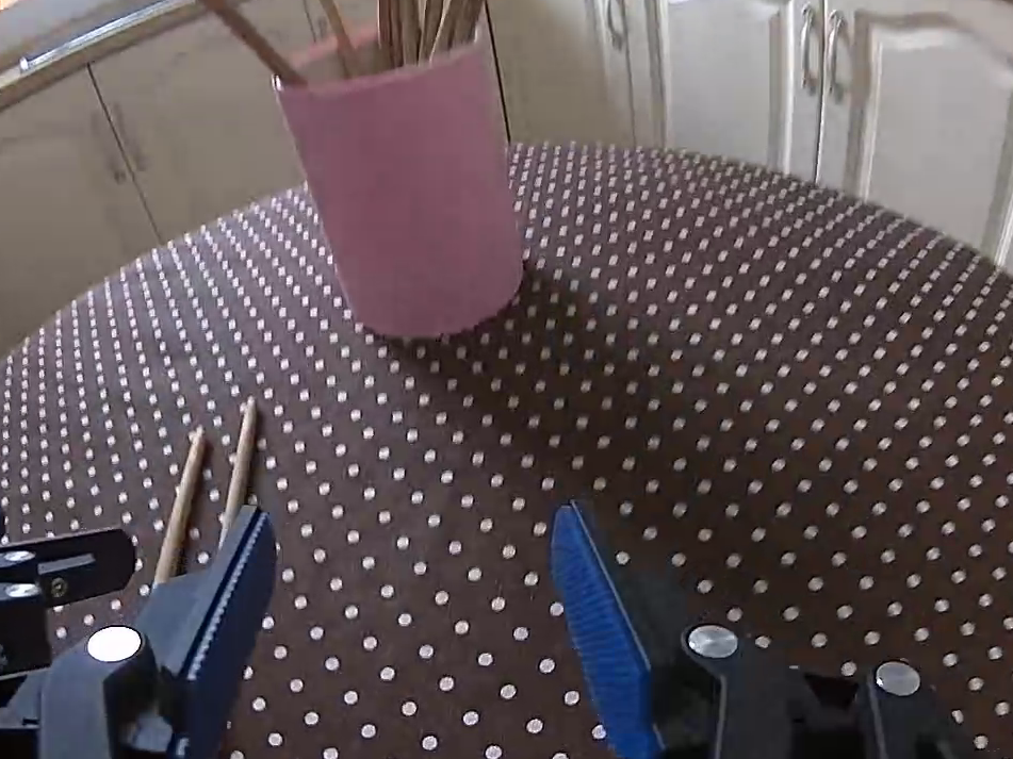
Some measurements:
Q: For a two-finger grasp, how wide is the pink cup @ x=401, y=153 in metres?
A: 0.081
Q: How far is the brown polka-dot cloth @ x=810, y=408 located from the pink cup @ x=401, y=153 in metres?
A: 0.186
